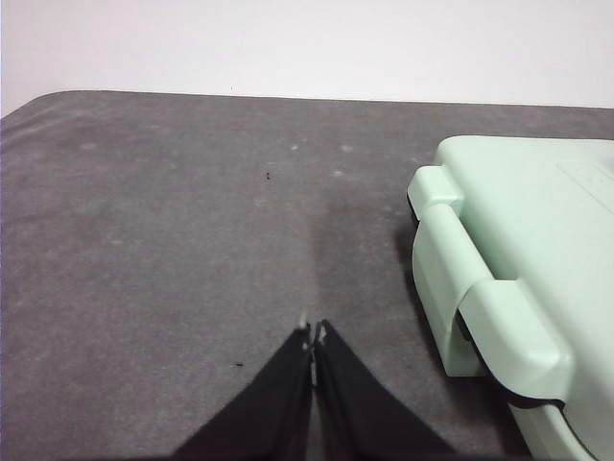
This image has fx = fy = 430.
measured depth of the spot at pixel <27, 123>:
54.8 centimetres.
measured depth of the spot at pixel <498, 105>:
71.0 centimetres.
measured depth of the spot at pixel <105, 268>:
31.9 centimetres.
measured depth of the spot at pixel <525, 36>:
65.9 centimetres.
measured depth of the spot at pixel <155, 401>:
23.1 centimetres.
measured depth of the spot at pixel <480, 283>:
20.6 centimetres.
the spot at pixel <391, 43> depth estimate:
65.3 centimetres.
